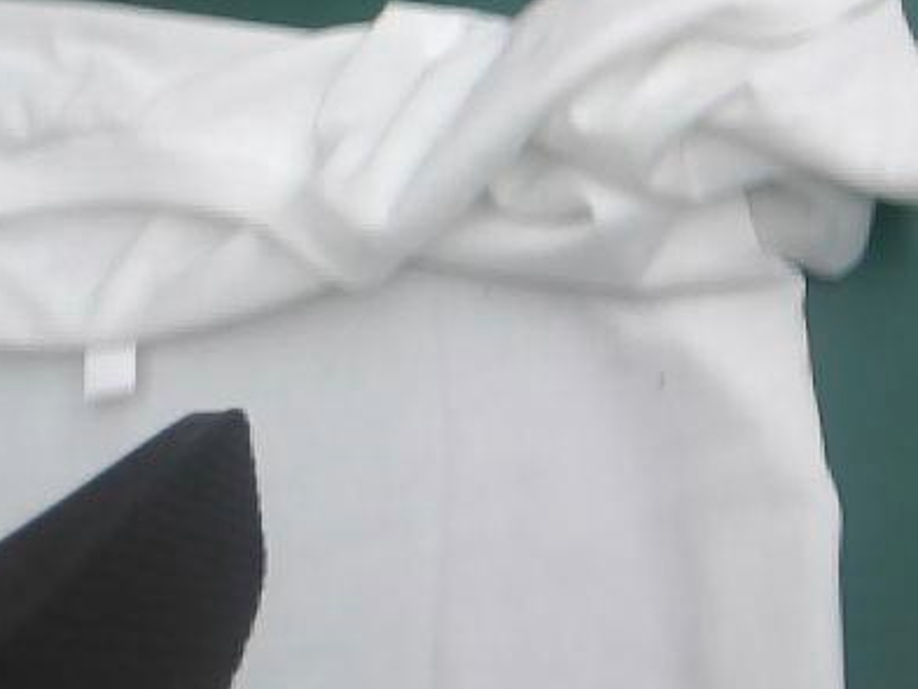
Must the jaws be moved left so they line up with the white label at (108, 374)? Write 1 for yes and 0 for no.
1

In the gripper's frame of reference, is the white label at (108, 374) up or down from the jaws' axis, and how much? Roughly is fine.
Down: 4 in

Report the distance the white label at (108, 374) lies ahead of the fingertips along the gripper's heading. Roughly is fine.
Approx. 8 in

